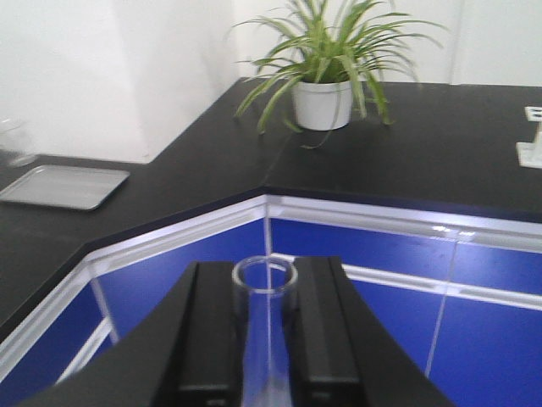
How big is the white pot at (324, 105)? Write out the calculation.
Physical span: about 14.2 cm
Edge pixels: (295, 106), (351, 105)
Span in the image = sqrt((351 - 295)^2 + (106 - 105)^2) = 56 px
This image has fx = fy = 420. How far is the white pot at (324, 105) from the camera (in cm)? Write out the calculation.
Depth = focal length * physical span / span in the image = 420 * 14.2 / 56 = 106.5 cm
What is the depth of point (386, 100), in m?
1.241
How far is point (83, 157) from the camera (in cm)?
101.3
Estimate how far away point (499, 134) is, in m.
1.004
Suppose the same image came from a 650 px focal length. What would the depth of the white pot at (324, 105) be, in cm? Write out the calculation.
Depth = focal length * physical span / span in the image = 650 * 14.2 / 56 = 164.8 cm
